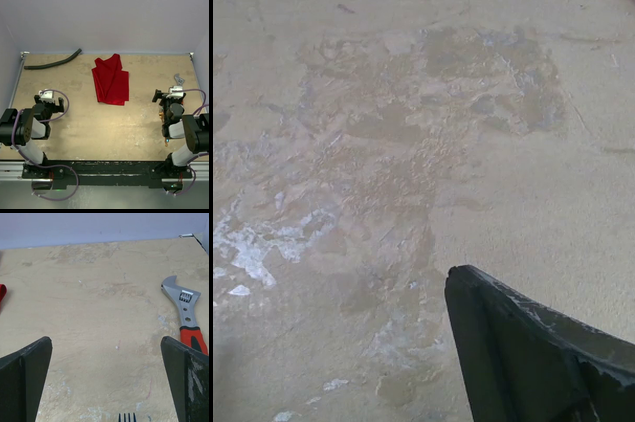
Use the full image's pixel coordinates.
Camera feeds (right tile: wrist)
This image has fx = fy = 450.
Compute the depth of pixel <521, 98> in camera coordinates. Reply in plain English.
Answer: It's about 25.1cm away.
i need the depth for pixel <492, 273>
Reply in plain English.
Answer: Maybe 19.9cm.
Guess how far pixel <334, 302> is from the lens. Reply in plain English.
Answer: Pixel <334, 302> sits about 18.2cm away.
Give me the depth of pixel <475, 108>. Reply in plain English.
Answer: Around 24.4cm.
